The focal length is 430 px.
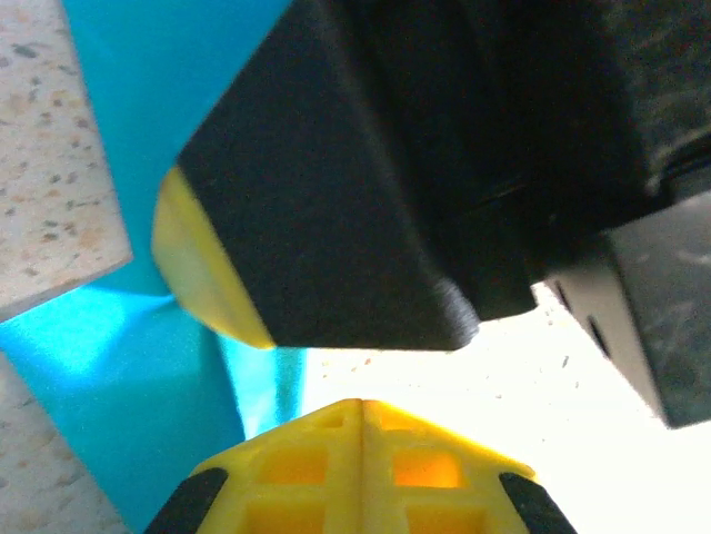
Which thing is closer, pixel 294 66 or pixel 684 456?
pixel 294 66

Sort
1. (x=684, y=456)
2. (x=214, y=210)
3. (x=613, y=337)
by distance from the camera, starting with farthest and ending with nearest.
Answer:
(x=684, y=456), (x=214, y=210), (x=613, y=337)

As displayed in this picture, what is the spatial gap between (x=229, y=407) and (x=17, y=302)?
0.05 m

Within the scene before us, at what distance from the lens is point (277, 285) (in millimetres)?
73

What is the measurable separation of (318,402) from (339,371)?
0.01 m

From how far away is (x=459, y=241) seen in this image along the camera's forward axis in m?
0.07

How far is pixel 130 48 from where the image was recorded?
0.12m

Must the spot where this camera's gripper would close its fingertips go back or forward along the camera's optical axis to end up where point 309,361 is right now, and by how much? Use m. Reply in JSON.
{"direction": "forward", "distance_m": 0.023}

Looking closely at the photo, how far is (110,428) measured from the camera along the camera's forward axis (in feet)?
0.31

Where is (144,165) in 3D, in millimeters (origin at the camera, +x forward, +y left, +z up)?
(110, 54, 26)

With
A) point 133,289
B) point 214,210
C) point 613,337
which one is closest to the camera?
point 613,337

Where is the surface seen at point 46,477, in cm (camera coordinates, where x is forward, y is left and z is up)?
(8.8, 6.3, -4.3)

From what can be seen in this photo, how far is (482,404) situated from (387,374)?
0.115 ft

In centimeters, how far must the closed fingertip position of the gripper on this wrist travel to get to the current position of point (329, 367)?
2.7

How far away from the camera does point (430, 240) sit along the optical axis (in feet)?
0.22

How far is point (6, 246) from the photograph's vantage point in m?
0.09

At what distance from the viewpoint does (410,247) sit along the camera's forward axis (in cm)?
6.5

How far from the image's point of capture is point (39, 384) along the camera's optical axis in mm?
90

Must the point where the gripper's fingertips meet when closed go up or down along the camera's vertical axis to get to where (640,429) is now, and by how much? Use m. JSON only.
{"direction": "down", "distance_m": 0.027}

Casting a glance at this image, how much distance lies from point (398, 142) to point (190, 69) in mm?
86

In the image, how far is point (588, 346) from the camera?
0.16 m

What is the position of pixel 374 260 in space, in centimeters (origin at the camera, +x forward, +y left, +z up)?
(6.7, -0.3, 0.1)

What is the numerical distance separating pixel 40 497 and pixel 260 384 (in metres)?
0.05

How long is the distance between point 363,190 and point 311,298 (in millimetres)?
20

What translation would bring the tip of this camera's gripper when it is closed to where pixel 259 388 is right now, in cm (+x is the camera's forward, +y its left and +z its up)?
(1.4, 2.5, 0.4)

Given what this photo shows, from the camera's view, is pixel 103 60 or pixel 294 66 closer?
pixel 294 66
